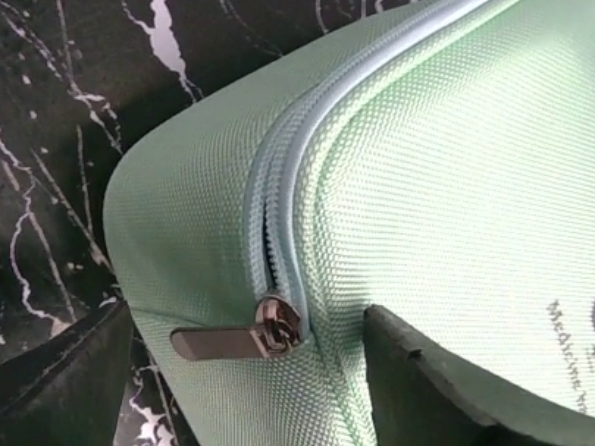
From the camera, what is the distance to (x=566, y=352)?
20.6cm

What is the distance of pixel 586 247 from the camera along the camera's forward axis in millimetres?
214

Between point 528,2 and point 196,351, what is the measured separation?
14.7 centimetres

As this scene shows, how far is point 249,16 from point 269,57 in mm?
18

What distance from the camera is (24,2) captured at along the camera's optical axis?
17.0 centimetres

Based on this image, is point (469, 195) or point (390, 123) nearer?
point (390, 123)

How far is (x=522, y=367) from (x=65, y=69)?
0.175 meters

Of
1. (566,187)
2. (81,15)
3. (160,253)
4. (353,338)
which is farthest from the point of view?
(566,187)

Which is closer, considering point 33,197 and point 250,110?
point 250,110

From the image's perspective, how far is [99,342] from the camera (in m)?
0.116

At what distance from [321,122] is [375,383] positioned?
0.062 meters

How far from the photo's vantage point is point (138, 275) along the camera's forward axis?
17.3 centimetres

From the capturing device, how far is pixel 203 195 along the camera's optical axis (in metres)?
0.143

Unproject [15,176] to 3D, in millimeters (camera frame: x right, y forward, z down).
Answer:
(-86, 169, -14)

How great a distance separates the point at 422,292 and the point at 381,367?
0.113ft

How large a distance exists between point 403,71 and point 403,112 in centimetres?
1.0

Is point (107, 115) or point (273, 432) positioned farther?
point (107, 115)

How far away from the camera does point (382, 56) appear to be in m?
0.148

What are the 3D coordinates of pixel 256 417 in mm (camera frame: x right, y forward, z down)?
(-11, 154, 53)

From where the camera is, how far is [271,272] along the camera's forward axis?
133 millimetres

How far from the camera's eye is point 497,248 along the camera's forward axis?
17.7cm

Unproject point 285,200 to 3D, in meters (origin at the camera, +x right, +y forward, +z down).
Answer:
(-0.003, 0.129, -0.005)

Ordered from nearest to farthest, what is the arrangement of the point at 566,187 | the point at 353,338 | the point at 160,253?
the point at 353,338 → the point at 160,253 → the point at 566,187
